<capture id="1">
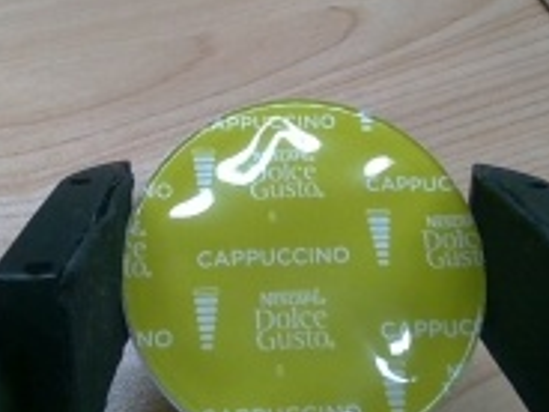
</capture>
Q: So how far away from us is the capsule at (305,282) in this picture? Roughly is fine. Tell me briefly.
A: That's 9 cm.
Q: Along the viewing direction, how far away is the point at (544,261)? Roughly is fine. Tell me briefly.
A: Roughly 8 cm.
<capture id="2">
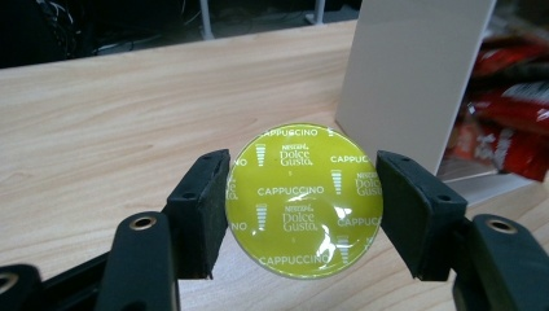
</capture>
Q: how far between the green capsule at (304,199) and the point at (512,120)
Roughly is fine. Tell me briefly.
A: Straight line: 12 cm.
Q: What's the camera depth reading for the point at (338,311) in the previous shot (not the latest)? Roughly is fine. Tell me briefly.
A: Maybe 9 cm.
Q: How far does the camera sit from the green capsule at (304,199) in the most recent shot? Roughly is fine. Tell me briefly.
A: Roughly 9 cm.
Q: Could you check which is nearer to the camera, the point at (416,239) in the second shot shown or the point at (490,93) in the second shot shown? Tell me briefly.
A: Looks like the point at (416,239) in the second shot shown.
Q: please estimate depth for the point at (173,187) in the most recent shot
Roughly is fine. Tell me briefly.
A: Around 22 cm.
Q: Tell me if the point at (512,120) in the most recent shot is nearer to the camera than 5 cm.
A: no
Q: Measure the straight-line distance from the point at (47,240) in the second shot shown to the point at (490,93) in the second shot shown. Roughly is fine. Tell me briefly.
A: They're about 28 cm apart.
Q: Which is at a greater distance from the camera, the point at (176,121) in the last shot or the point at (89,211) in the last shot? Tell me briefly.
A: The point at (176,121) in the last shot is farther.
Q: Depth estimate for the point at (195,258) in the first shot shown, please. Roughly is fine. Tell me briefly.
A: Maybe 9 cm.
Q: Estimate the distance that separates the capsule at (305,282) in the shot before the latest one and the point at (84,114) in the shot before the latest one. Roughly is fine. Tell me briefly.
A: They're about 9 cm apart.
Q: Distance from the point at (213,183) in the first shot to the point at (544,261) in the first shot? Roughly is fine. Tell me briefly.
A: Estimated: 4 cm.
